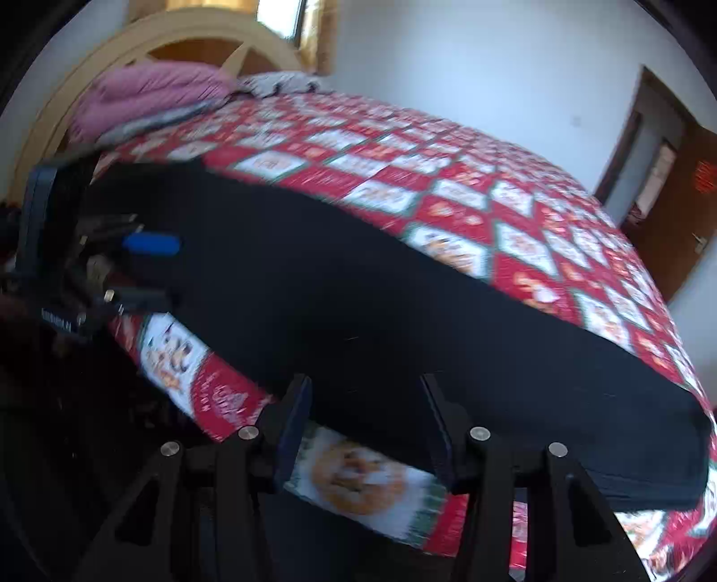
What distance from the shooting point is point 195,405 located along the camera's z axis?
0.556ft

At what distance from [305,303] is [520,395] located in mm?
158

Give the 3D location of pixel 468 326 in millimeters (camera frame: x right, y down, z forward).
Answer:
(76, 12, 181)

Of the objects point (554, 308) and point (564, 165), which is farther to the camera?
point (564, 165)

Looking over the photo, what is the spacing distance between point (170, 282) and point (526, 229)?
0.440m

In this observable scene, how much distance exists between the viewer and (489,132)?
1.765m

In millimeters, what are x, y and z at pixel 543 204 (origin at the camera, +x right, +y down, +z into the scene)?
(400, -225, 471)

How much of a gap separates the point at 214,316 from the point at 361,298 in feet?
0.360

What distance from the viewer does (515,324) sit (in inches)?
7.11

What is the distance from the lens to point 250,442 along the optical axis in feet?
0.232

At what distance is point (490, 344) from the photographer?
0.565ft

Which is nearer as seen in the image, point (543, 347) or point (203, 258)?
point (543, 347)

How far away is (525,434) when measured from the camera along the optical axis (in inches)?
5.18

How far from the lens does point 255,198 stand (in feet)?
0.842

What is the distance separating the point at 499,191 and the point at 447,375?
1.424 feet

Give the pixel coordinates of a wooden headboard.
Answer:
(58, 117)

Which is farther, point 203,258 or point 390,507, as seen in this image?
point 203,258

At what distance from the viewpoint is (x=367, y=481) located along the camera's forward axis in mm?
129

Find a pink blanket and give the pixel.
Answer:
(148, 93)
